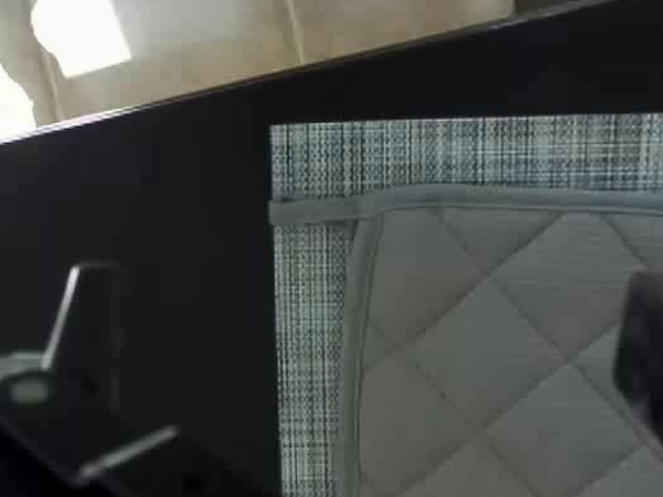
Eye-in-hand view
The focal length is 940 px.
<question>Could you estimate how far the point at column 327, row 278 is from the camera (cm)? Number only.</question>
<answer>43.8</answer>
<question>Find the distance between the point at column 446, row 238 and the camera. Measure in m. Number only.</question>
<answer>0.435</answer>
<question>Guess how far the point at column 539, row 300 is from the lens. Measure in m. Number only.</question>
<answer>0.444</answer>
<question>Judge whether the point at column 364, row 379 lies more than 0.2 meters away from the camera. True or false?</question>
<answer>true</answer>
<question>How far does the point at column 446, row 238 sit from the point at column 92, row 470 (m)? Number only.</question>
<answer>0.351</answer>
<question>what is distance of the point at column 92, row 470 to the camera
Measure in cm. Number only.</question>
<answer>9.2</answer>
